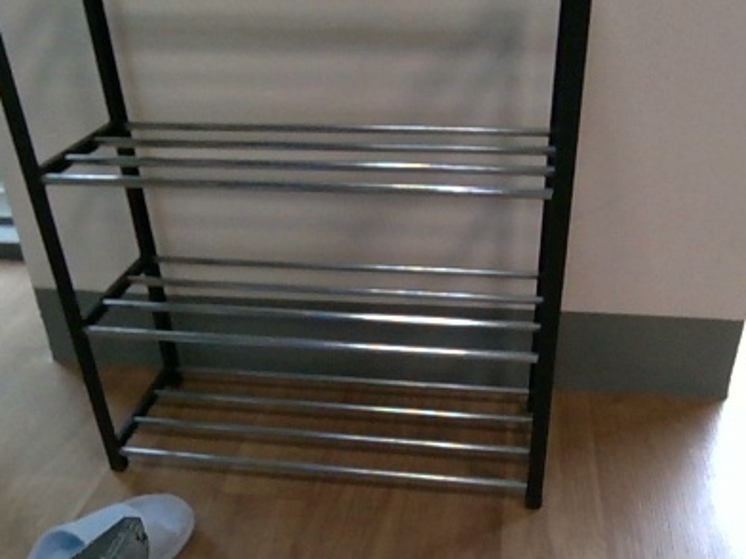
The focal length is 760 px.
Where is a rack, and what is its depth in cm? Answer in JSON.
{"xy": [316, 404], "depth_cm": 98.2}
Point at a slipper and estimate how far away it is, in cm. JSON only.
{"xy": [164, 516], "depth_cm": 78.9}
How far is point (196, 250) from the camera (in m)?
0.995
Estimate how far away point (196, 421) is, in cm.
98.3
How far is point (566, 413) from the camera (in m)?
0.986
